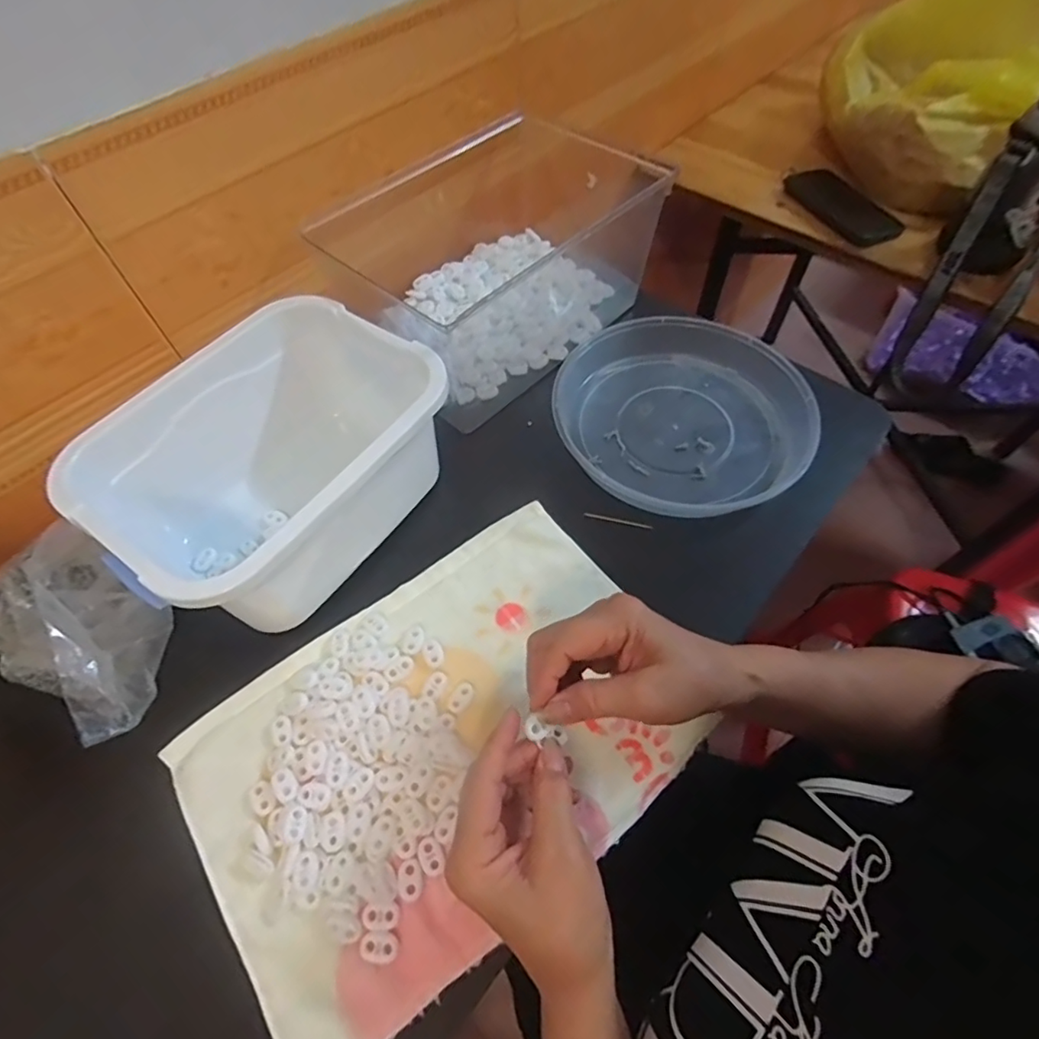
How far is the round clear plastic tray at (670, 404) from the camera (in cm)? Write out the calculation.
Opposite edges: (552, 416), (821, 416)
Real size ≈ 25.4 cm
Size in the image = 821 − 552 = 269 px
Focal length ≈ 550 px
Depth = focal length × real size / size in the image = 550 × 25.4 / 269 = 51.9 cm
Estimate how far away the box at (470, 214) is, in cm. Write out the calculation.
Opposite edges: (399, 336), (634, 154)
Real size ≈ 31.1 cm
Size in the image = √((634 − 399)² + (336 − 154)²) = 297 px
Depth = focal length × real size / size in the image = 550 × 31.1 / 297 = 57.6 cm
